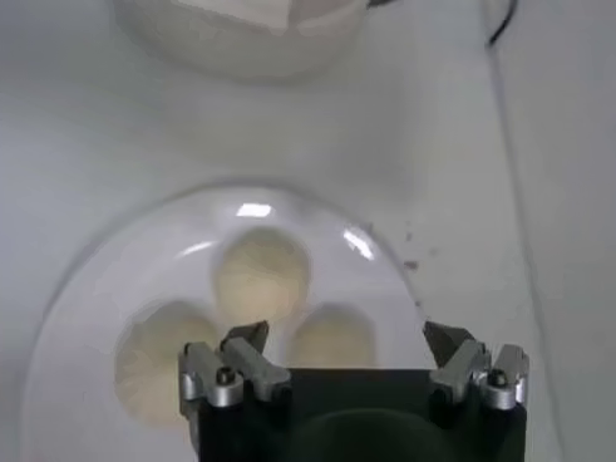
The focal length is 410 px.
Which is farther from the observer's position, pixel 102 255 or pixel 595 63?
pixel 595 63

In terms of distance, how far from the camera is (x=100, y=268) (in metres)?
0.322

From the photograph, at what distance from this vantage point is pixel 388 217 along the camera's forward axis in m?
0.379

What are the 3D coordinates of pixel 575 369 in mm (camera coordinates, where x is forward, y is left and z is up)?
(386, -262, -136)

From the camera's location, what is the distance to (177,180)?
0.355 metres

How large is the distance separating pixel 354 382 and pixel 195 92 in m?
0.310

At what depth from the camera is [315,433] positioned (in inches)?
5.03

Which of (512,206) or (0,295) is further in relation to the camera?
(512,206)

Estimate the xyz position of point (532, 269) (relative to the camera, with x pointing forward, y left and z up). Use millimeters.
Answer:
(402, -227, -39)

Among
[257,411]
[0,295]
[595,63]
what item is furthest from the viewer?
[595,63]

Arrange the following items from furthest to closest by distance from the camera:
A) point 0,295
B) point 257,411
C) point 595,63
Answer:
point 595,63 > point 0,295 > point 257,411

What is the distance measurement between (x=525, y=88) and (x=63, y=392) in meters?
0.520

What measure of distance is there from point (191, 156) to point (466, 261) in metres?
0.273

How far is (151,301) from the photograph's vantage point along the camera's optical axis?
0.331 metres

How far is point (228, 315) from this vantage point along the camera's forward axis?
34.1cm

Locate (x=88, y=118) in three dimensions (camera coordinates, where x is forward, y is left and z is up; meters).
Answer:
(0.355, 0.185, 0.095)

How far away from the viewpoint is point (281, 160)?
37.5 centimetres

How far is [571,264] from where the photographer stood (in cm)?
39.8

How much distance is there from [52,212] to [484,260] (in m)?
0.383

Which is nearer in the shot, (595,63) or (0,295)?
(0,295)

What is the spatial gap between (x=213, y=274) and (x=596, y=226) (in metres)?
0.356

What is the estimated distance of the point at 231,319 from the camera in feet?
1.118

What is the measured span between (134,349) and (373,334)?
195mm
